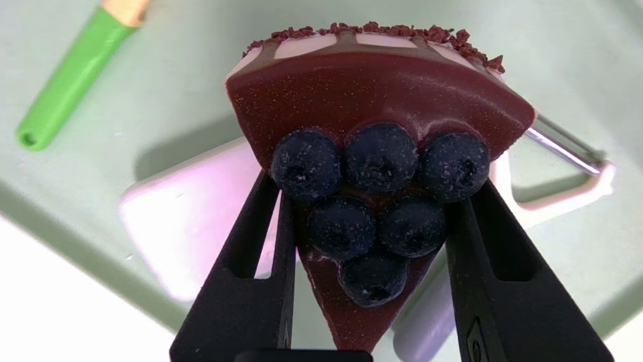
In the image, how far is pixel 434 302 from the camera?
0.680 feet

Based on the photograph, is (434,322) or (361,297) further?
(434,322)

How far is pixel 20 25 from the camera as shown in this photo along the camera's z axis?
7.06 inches

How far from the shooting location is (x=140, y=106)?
191mm

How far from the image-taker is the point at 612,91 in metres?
0.190

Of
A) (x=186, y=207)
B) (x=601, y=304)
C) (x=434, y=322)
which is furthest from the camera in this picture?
(x=601, y=304)

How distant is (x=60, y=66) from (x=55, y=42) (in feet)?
0.054

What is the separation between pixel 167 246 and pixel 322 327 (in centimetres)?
9.6

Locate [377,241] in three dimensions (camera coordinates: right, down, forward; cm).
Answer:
(1.3, 1.4, 9.4)

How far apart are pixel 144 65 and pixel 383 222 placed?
0.147 meters

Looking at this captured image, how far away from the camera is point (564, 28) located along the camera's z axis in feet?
0.594

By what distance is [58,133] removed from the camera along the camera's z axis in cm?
19.4

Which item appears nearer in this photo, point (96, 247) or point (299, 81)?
point (299, 81)

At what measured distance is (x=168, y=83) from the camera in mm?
188

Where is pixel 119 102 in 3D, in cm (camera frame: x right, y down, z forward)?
(-9.3, -3.6, 19.0)

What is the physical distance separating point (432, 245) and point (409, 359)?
149 mm

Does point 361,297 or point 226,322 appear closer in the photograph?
point 226,322

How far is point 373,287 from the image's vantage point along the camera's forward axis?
0.316ft

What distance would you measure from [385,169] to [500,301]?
30 millimetres

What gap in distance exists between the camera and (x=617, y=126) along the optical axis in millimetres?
195

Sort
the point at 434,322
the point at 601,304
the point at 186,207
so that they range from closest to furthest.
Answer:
1. the point at 186,207
2. the point at 434,322
3. the point at 601,304

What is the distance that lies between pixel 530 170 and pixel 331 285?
0.466ft

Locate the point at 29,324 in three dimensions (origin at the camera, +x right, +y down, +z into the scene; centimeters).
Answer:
(-16.0, 7.9, 23.0)
